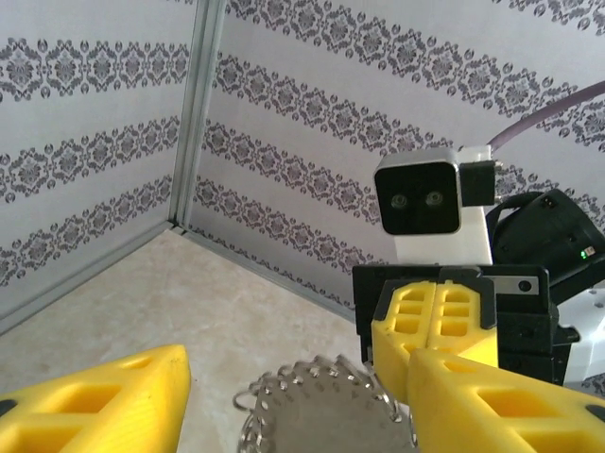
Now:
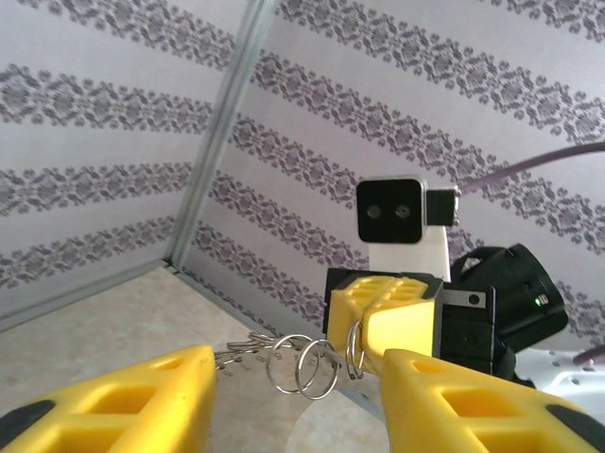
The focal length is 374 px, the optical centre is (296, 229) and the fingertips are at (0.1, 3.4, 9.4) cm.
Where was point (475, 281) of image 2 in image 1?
[512, 237]
